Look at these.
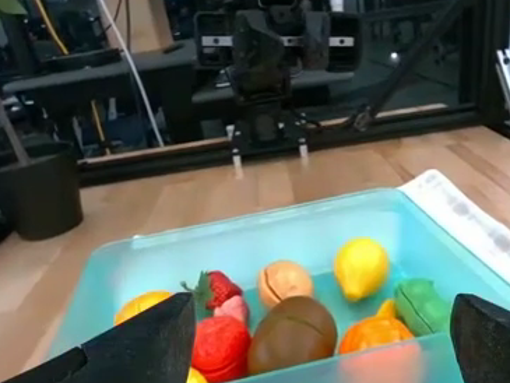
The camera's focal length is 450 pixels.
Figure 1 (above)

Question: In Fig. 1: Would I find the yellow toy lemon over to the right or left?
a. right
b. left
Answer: a. right

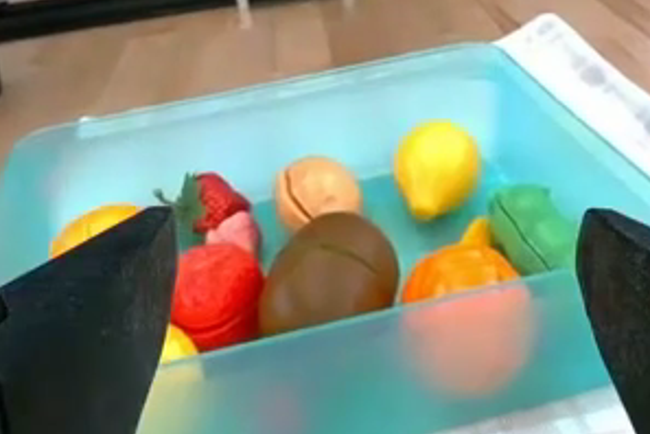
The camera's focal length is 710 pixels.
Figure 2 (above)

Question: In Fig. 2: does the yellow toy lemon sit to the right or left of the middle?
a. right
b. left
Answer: a. right

